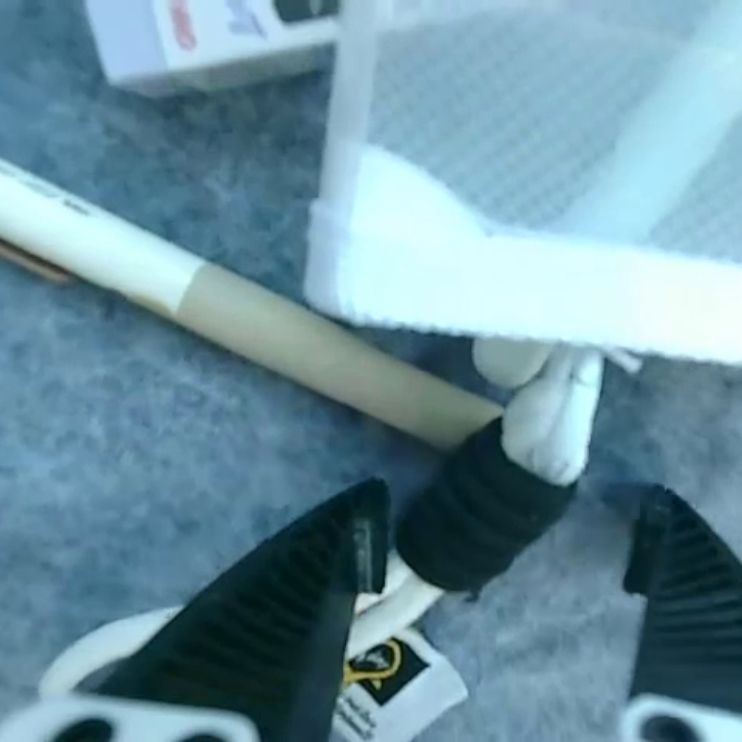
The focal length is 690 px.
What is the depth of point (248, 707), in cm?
7.8
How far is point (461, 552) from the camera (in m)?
0.114
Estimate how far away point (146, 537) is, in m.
0.127
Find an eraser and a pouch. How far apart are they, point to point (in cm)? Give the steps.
Eraser: at (209, 39), depth ≈ 8.9 cm
Pouch: at (619, 186), depth ≈ 10.6 cm
Offset across the image ≈ 5.8 cm
Depth offset = 10.6 - 8.9 = 1.7 cm
Total distance = √(offset across the image² + depth offset²) = √(5.8² + 1.7²) = 6.0 cm
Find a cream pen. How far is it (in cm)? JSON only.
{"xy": [232, 302], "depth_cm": 10.8}
